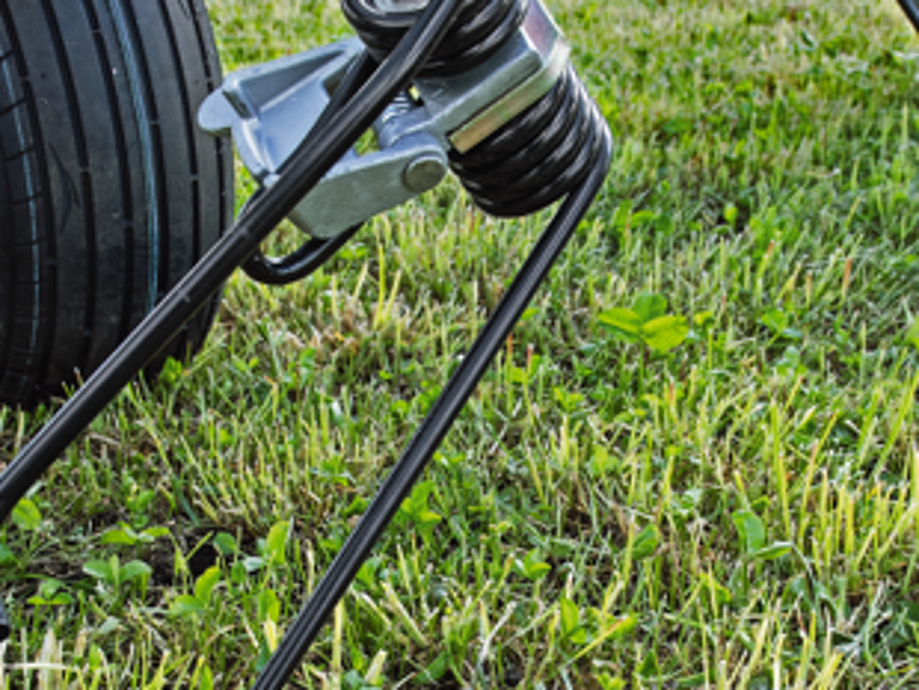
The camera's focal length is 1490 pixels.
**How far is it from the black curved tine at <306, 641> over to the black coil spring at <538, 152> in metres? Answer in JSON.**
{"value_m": 0.245}

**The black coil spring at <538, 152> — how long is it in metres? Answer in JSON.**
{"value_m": 0.066}

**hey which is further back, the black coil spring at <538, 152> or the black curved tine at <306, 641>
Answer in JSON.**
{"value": "black coil spring"}

